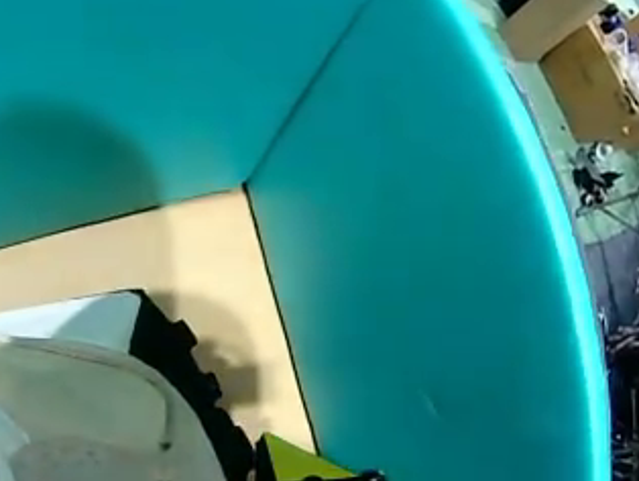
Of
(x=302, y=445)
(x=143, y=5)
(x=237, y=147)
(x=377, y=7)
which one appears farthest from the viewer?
(x=302, y=445)

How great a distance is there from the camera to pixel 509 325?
3.07 inches

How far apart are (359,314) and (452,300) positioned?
0.042 m

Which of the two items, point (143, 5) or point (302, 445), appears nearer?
point (143, 5)

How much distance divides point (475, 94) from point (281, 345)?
0.136 metres

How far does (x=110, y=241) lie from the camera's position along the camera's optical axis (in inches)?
6.29

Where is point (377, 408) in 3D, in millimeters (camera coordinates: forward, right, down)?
(127, 20, 51)

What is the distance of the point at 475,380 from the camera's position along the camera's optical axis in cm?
8.8

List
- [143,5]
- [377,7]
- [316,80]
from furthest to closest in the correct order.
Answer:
[316,80] > [377,7] > [143,5]

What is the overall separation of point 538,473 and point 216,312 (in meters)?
0.136

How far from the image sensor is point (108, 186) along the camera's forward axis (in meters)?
0.134

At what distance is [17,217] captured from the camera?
122 mm

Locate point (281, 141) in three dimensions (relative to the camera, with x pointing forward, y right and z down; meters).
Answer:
(0.148, -0.012, -0.034)

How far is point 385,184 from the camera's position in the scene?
0.347 ft

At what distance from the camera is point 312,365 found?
165mm

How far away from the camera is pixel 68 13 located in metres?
0.061

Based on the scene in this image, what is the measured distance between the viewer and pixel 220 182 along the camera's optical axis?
0.172 meters

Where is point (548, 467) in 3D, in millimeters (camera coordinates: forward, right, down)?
(69, 49, 43)

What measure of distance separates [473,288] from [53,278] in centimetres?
14.9

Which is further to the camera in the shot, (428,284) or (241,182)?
(241,182)

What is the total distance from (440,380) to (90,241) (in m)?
0.139

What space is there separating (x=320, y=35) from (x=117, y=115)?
56mm

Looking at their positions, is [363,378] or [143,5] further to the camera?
[363,378]
